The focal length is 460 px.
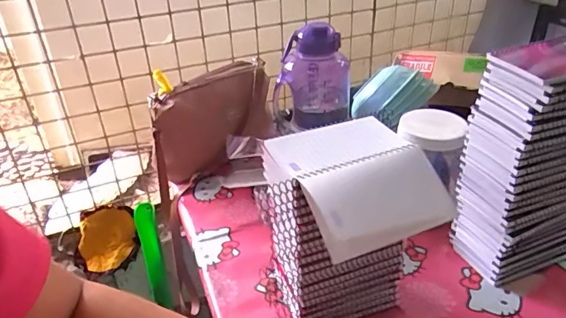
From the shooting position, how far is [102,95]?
2.783 feet

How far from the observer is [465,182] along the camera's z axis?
596 millimetres

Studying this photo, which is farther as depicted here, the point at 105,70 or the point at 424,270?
the point at 105,70

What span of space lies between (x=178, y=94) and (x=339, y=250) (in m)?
0.470

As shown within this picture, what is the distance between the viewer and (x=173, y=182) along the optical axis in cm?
81.6

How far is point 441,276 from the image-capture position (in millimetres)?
612

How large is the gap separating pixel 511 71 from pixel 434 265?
0.283 m

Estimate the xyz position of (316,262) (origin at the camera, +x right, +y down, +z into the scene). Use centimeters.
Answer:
(3.5, 10.9, 48.3)

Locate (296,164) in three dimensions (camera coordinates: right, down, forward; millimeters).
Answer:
(13, 5, 438)

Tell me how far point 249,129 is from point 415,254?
0.391 m

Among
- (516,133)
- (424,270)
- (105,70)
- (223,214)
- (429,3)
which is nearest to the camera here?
(516,133)

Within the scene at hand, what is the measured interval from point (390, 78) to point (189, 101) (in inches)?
14.39

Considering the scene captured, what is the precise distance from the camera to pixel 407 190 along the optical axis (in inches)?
16.19

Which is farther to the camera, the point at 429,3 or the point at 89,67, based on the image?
the point at 429,3

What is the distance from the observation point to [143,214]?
2.848ft

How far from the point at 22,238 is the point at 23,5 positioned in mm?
574

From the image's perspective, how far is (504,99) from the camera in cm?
50.4

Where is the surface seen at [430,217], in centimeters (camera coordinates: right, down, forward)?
(12.9, 5.1, 40.2)

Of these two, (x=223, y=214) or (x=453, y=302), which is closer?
(x=453, y=302)

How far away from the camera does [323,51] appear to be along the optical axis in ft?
2.525

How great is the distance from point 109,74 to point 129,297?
556 mm

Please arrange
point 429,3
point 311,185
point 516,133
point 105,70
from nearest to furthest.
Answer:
point 311,185 < point 516,133 < point 105,70 < point 429,3

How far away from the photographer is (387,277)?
1.787 ft
